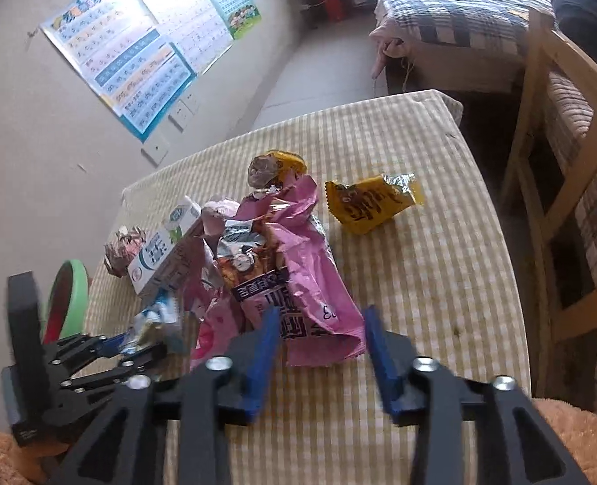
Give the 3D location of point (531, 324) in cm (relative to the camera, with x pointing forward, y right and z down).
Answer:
(39.8, 48.6, 17.5)

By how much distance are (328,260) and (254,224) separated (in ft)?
0.18

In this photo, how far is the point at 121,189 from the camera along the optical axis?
0.68m

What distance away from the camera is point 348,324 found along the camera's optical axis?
0.16m

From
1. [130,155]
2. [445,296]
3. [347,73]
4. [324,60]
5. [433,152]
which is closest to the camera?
[445,296]

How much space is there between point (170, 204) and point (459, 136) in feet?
1.22

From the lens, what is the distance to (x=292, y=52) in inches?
62.70

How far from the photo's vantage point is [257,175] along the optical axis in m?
0.25

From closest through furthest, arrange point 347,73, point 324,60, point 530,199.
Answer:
point 530,199 → point 347,73 → point 324,60

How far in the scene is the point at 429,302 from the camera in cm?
17.1

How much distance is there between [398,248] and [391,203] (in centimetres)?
3.5

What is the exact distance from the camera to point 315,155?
0.28 m

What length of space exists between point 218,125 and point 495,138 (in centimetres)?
101.7

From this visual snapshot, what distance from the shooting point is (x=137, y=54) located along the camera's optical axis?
633 millimetres

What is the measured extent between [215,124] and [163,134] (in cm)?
28.6

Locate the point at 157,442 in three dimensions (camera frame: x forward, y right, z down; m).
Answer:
(0.055, -0.043, 0.058)

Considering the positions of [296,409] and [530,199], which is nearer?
[296,409]

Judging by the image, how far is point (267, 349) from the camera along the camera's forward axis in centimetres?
9.1

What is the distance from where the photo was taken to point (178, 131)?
86.4 cm

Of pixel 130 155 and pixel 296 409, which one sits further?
pixel 130 155

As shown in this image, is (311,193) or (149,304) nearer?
(311,193)

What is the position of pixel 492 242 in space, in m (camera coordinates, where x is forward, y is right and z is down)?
(0.168, 0.146, 0.000)

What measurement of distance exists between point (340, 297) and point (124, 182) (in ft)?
2.61
